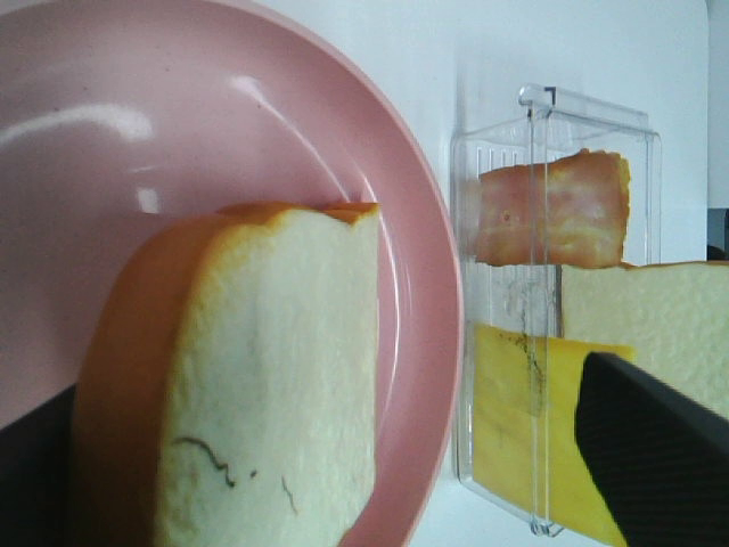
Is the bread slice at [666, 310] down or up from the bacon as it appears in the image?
Down.
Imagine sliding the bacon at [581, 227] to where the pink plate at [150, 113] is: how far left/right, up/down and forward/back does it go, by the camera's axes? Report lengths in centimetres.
14.4cm to the left, 3.0cm up, 5.7cm back.
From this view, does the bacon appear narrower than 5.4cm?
Yes.
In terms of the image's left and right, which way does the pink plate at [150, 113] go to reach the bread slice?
Right.
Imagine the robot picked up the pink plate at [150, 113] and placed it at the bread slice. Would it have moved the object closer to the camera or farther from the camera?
Farther.
